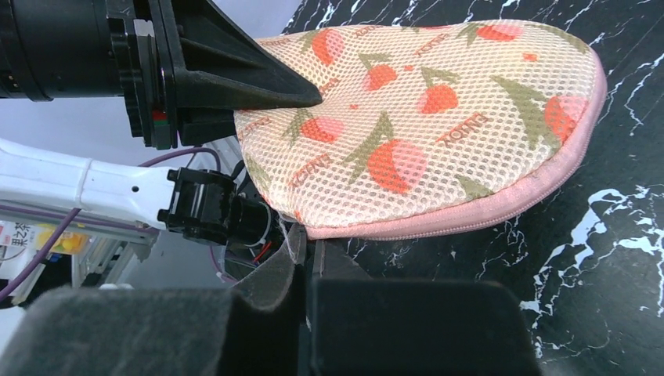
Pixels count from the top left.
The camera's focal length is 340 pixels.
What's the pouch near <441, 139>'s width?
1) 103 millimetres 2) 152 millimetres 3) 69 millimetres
2)

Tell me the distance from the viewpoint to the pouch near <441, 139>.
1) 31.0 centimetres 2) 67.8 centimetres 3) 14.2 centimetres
3)

